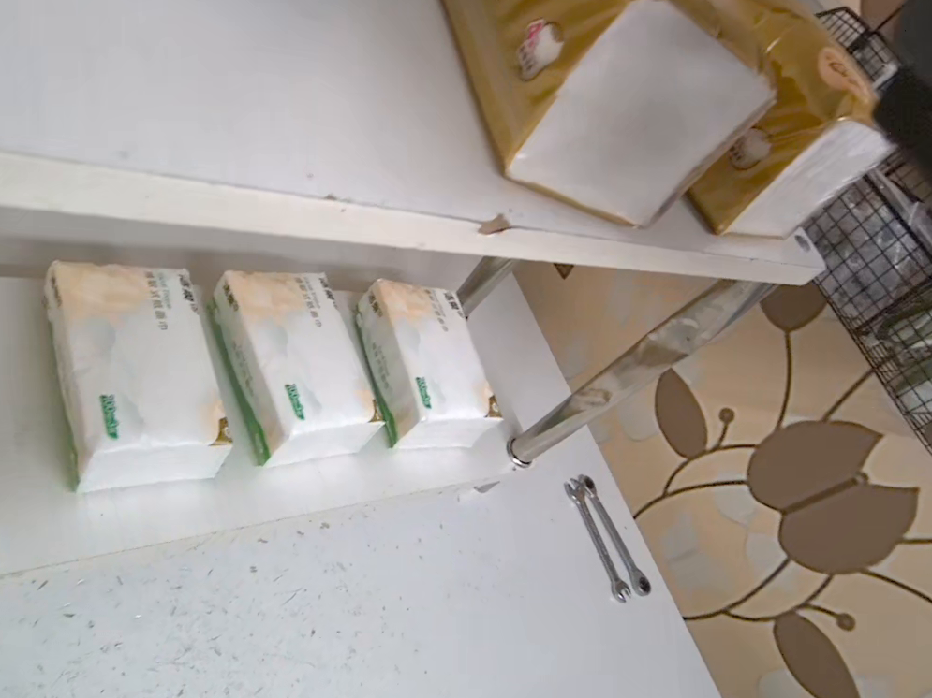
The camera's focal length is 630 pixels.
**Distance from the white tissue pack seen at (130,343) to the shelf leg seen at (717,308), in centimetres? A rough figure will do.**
40

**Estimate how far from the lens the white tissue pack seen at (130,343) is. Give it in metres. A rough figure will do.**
0.39

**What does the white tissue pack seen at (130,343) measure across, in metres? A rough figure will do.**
0.09

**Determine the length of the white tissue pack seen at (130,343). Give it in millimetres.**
135

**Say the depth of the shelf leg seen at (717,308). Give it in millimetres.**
445

